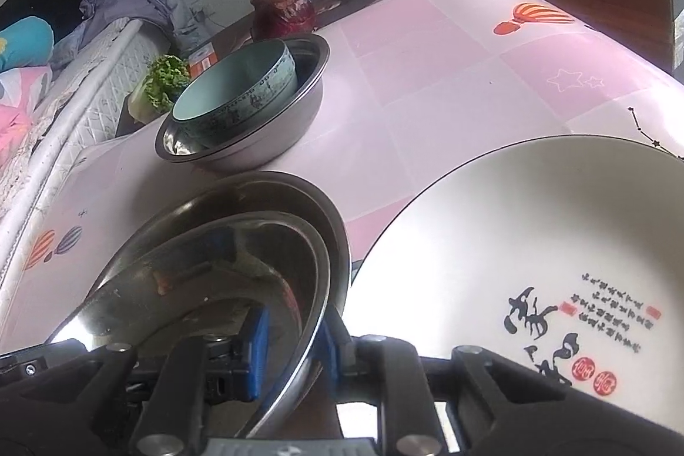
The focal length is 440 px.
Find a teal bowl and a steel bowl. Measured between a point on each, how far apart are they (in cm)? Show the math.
Teal bowl: at (239, 104), depth: about 32.2 cm
Steel bowl: at (258, 146), depth: about 32.0 cm
Gap in the image plane: about 3.6 cm
Depth gap = 32.2 - 32.0 = 0.2 cm
Straight-line distance = sqrt(gap in the image plane^2 + depth gap^2) = sqrt(3.6^2 + 0.2^2) = 3.6 cm
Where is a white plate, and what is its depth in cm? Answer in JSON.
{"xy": [594, 257], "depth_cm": 16.0}
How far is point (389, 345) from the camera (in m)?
0.094
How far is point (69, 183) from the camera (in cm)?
57.5
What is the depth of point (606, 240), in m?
0.158
